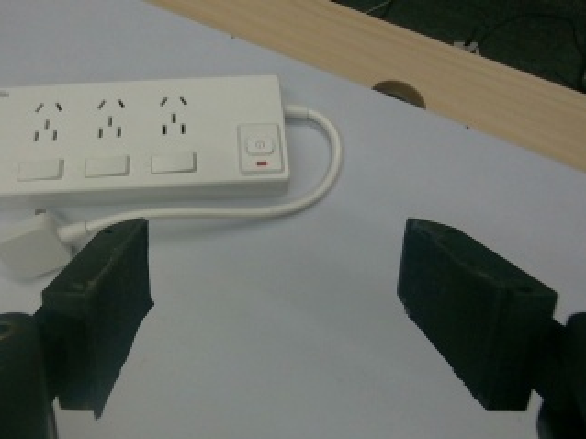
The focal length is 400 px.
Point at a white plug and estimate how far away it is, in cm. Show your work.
Location: (32, 250)
Edge pixels: (3, 259), (57, 237)
Apparent size = √((57 − 3)² + (259 − 237)²) = 58 px
Actual size ≈ 3.6 cm
Depth = focal length × actual size / apparent size = 400 × 3.6 / 58 = 24.8 cm
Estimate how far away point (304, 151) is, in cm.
29.3
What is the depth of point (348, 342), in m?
0.25
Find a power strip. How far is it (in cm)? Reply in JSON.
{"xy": [107, 142], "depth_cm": 26.9}
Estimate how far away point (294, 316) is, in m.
0.25
